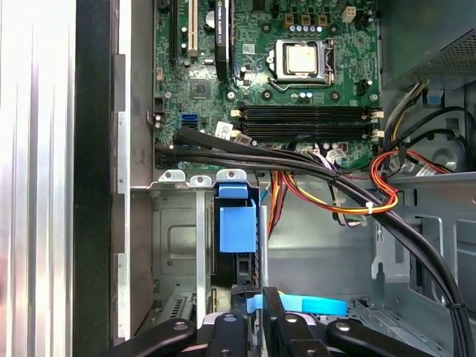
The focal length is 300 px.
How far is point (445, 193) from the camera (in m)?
0.228
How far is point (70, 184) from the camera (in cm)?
32.0
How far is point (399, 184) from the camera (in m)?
0.287
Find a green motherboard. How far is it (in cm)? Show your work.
Location: (190, 94)
Endpoints: (155, 71), (378, 68)
Apparent span = sqrt((378 - 155)**2 + (71 - 68)**2) = 223 px
Actual span ~ 24.6 cm
Depth = focal length * actual span / apparent span = 300 * 24.6 / 223 = 33.1 cm
